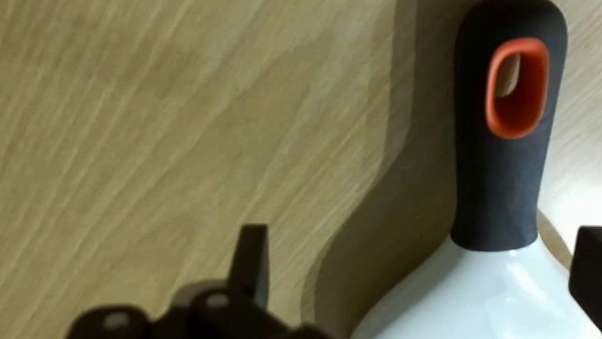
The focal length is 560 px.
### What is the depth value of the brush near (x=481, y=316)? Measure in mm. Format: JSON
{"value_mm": 260}

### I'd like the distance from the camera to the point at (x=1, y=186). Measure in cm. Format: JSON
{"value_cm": 26.4}

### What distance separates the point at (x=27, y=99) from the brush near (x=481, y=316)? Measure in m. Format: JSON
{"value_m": 0.220}

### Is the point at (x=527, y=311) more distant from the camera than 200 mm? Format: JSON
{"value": true}

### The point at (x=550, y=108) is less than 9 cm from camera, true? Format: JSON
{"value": false}

